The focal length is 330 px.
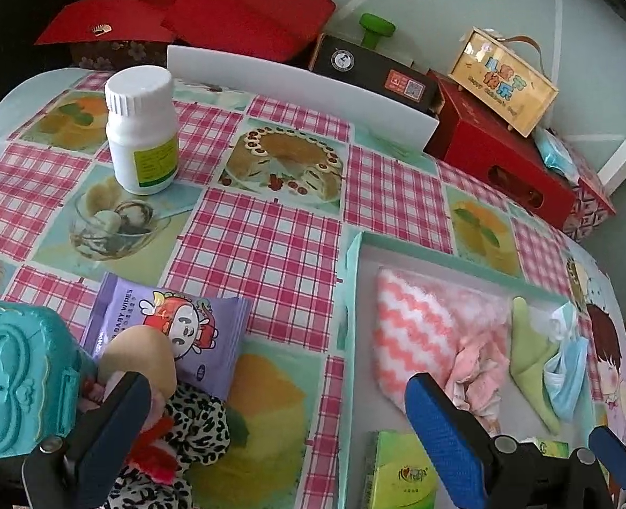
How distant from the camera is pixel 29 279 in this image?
0.175m

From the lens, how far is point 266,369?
196mm

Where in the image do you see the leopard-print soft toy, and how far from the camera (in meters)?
(170,458), 0.110 meters

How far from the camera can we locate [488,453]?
6.4 centimetres

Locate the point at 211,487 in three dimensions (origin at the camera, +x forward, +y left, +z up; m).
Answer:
(0.145, 0.054, -0.131)

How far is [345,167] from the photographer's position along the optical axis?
338 millimetres

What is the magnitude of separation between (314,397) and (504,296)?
0.746 feet

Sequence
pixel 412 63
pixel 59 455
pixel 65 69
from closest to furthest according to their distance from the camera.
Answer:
pixel 59 455 → pixel 65 69 → pixel 412 63

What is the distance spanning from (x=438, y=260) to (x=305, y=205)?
0.408ft

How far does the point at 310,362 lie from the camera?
20.7 centimetres

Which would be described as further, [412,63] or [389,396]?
[412,63]

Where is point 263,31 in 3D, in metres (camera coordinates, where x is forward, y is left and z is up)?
(0.360, 0.055, 0.298)

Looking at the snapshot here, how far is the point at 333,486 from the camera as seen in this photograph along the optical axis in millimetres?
164

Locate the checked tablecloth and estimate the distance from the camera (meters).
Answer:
(261, 244), 0.253 meters

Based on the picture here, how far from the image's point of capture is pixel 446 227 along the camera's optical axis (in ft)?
1.092

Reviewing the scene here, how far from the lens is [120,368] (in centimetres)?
13.3

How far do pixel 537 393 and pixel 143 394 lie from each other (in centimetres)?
30.5

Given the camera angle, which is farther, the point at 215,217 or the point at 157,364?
the point at 215,217

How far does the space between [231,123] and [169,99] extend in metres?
0.132
